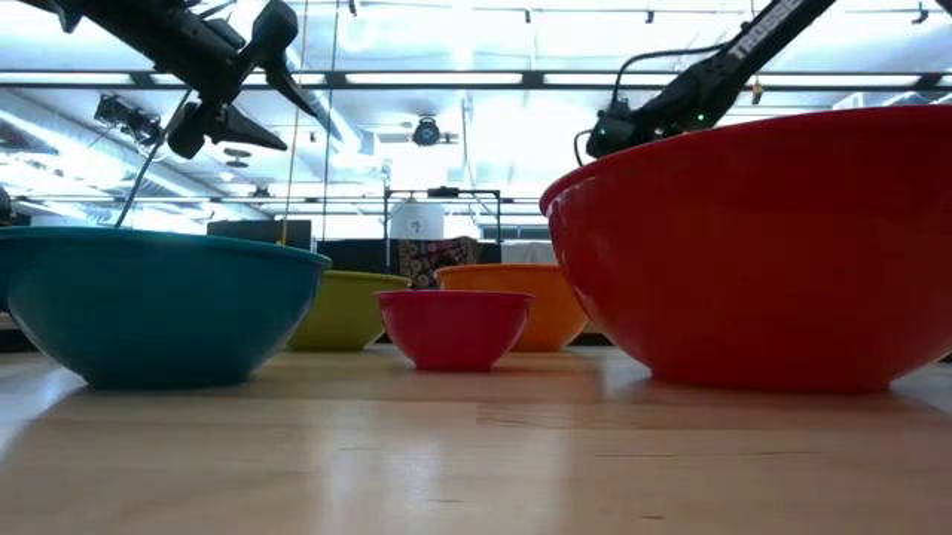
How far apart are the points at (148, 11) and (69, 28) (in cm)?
6.3
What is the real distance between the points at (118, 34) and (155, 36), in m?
0.031
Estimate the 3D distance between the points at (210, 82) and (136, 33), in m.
0.066
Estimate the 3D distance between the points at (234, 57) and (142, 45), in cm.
7.5
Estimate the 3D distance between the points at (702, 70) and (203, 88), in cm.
53.8
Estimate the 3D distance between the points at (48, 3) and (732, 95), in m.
0.698
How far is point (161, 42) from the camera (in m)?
0.435
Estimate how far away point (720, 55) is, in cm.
55.8
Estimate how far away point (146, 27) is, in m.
0.425
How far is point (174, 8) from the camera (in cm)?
44.0
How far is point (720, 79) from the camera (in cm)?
54.8
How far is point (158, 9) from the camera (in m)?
0.427
